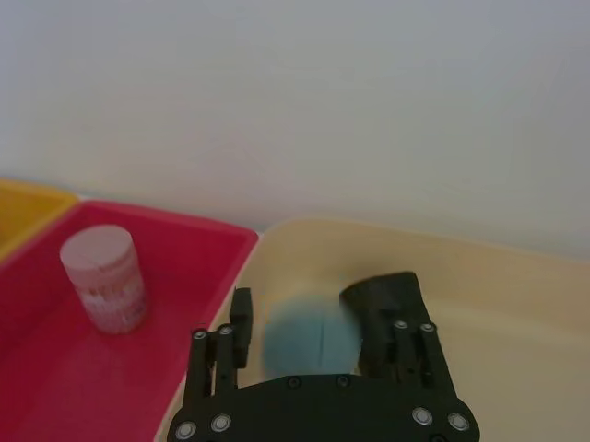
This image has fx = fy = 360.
<question>Give me the range from the camera to point [243, 210]. Tell me briefly.</question>
<answer>Estimated at 437 mm.</answer>
<question>For my depth test, please say which of point [569, 409] and point [64, 14] is the farther object. Answer in a sentence.</question>
<answer>That's point [64, 14].</answer>
<question>Using depth, how far is point [17, 95] from point [64, 14]? Answer in a sentence.</question>
<answer>It's about 139 mm.</answer>
<question>If you stretched a string from point [339, 229] straight to point [253, 86], how long would it be? Answer in a sentence.</question>
<answer>My estimate is 155 mm.</answer>
<question>Distance to point [17, 95] exceeds distance to point [339, 229] by how much? Answer in a sentence.</question>
<answer>It's 79 mm farther away.</answer>
